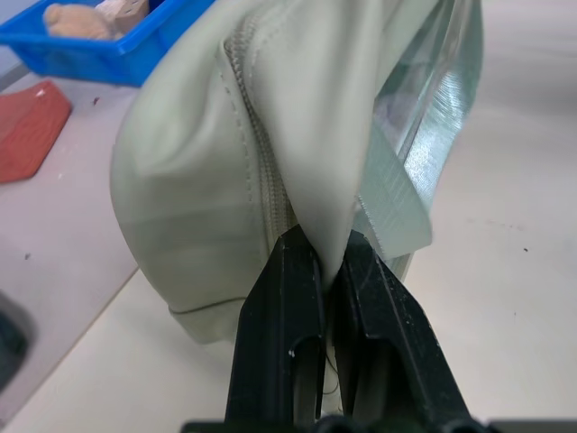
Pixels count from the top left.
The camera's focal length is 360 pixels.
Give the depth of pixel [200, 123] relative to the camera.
86 millimetres
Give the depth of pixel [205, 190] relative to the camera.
91 millimetres
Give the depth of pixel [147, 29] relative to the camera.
377 millimetres
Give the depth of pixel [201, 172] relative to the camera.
87 millimetres
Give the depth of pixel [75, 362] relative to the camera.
225 millimetres
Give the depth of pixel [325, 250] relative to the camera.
75 millimetres
